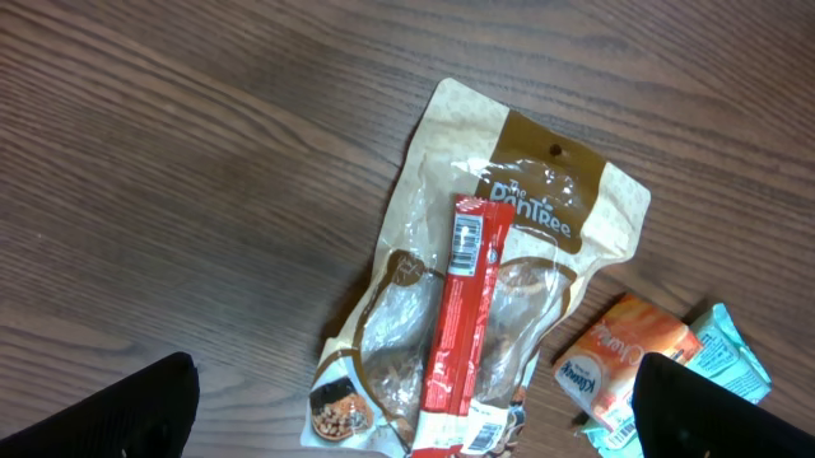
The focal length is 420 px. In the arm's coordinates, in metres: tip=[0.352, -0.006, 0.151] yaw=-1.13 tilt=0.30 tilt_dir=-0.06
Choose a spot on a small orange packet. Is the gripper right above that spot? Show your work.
Small orange packet: pixel (638, 330)
Where the gripper would land: (369, 235)
Error right in the image ~ 0.160 m
Error up in the image ~ -0.054 m
Image right, in the arm's axes = (cos(yaw), sin(yaw)) = (cos(-1.13), sin(-1.13)) = (0.427, -0.904)
Image up, in the arm's axes = (-sin(yaw), cos(yaw)) = (0.904, 0.427)
Move = error right * image right + error up * image up = 0.160 * (0.427, -0.904) + (-0.054) * (0.904, 0.427) = (0.020, -0.168) m
New position = tip + move = (0.352, -0.006) + (0.020, -0.168) = (0.372, -0.174) m
Length of the move = sqrt(0.020**2 + (-0.168)**2) = 0.169 m
Lined up (within 0.02 m)? 0.169 >= 0.02, so no
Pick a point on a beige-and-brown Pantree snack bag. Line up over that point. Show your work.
Beige-and-brown Pantree snack bag: pixel (485, 154)
Where the gripper would land: (369, 235)
Error right in the image ~ 0.064 m
Error up in the image ~ 0.048 m
Image right, in the arm's axes = (cos(yaw), sin(yaw)) = (cos(-1.13), sin(-1.13)) = (0.427, -0.904)
Image up, in the arm's axes = (-sin(yaw), cos(yaw)) = (0.904, 0.427)
Move = error right * image right + error up * image up = 0.064 * (0.427, -0.904) + 0.048 * (0.904, 0.427) = (0.071, -0.037) m
New position = tip + move = (0.352, -0.006) + (0.071, -0.037) = (0.423, -0.043) m
Length of the move = sqrt(0.071**2 + (-0.037)**2) = 0.080 m
Lined up before moving (within 0.02 m)? 0.080 >= 0.02, so no
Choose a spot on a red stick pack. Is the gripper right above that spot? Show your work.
Red stick pack: pixel (481, 222)
Where the gripper would land: (369, 235)
Error right in the image ~ 0.058 m
Error up in the image ~ 0.013 m
Image right, in the arm's axes = (cos(yaw), sin(yaw)) = (cos(-1.13), sin(-1.13)) = (0.427, -0.904)
Image up, in the arm's axes = (-sin(yaw), cos(yaw)) = (0.904, 0.427)
Move = error right * image right + error up * image up = 0.058 * (0.427, -0.904) + 0.013 * (0.904, 0.427) = (0.037, -0.047) m
New position = tip + move = (0.352, -0.006) + (0.037, -0.047) = (0.389, -0.053) m
Length of the move = sqrt(0.037**2 + (-0.047)**2) = 0.060 m
Lined up (within 0.02 m)? 0.060 >= 0.02, so no
